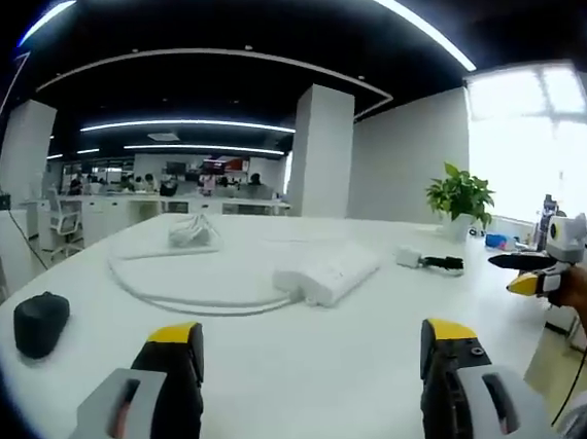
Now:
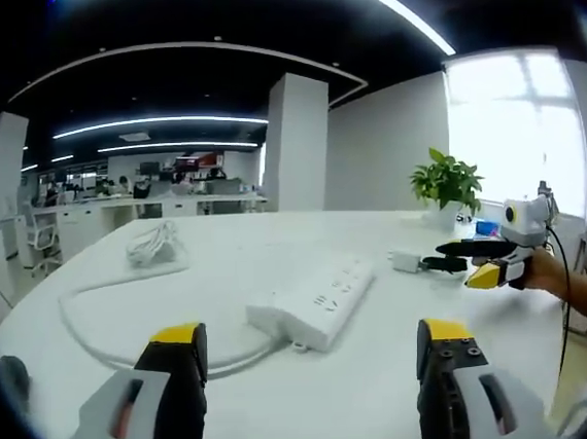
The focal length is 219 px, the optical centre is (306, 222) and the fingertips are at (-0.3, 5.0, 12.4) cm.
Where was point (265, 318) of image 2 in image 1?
[285, 280]
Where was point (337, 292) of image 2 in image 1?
[344, 267]
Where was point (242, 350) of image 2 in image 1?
[264, 297]
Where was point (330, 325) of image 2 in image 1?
[336, 286]
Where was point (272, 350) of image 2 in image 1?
[289, 302]
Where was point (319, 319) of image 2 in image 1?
[327, 281]
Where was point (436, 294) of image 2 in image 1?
[430, 283]
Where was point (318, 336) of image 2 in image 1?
[326, 292]
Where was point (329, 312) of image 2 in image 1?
[336, 280]
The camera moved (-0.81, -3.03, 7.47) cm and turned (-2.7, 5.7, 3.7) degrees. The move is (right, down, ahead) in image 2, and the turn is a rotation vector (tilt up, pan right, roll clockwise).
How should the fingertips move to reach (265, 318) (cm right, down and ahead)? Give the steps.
Match in image 1: (285, 280)
Lens distortion: too large to triangulate
Depth by eye: about 19.5 cm
Right of the camera: about -4.0 cm
Down from the camera: about 9.3 cm
Offset = (right, down, depth) - fingertips = (-4.0, 9.3, 19.5) - (-0.3, 5.0, 12.4) = (-3.7, 4.3, 7.1) cm
Would the fingertips close on that exact spot? no
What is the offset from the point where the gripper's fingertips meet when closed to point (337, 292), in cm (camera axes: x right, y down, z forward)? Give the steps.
Match in image 1: (344, 267)
Lens distortion: small
With the camera's turn undone = (344, 267) rotated by (2.7, -5.7, -3.7) degrees = (324, 254)
Disparity in y = 254 - 292 = -38 px
Pixels from centre = 254 - 222 = 32 px
Depth = (focal length * move down - pixels from centre * move ahead) / disparity = (219 * (-3.03) - 32 * 7.47) / (-38) = (-663.57 - 239.04) / (-38) = -902.61 / (-38) = 23.8 cm
Right of the camera: about 3.5 cm
Down from the camera: about 7.9 cm
Offset = (right, down, depth) - fingertips = (3.5, 7.9, 23.8) - (-0.3, 5.0, 12.4) = (3.8, 2.9, 11.4) cm
Would the fingertips close on that exact spot? no
